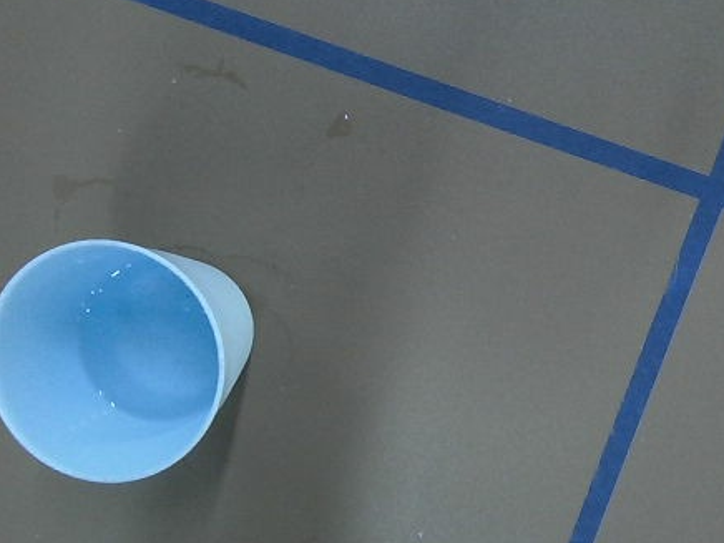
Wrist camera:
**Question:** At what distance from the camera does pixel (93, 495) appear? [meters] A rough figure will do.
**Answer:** Approximately 0.34 m.

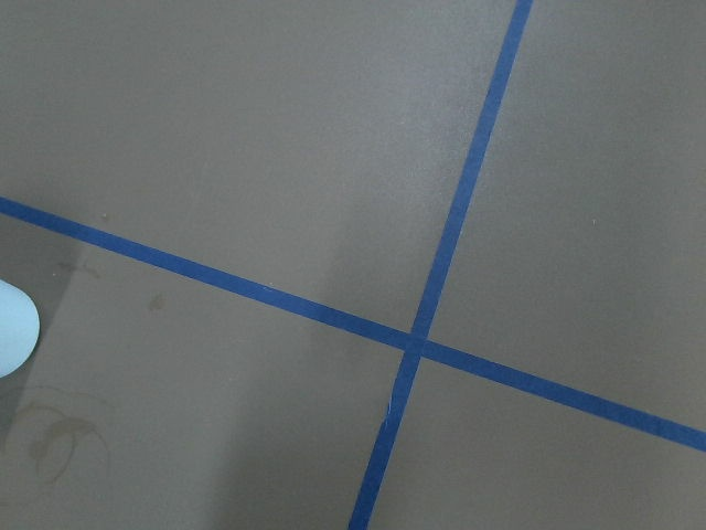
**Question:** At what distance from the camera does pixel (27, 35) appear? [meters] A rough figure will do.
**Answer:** Approximately 0.35 m.

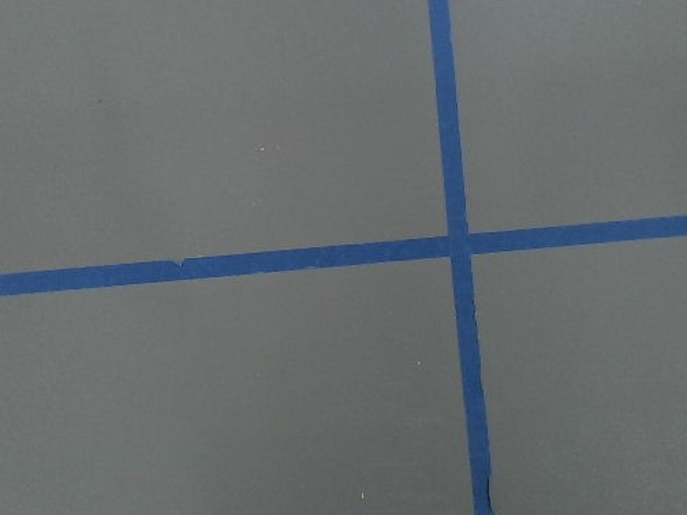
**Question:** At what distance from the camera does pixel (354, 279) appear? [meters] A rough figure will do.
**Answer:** Approximately 0.31 m.

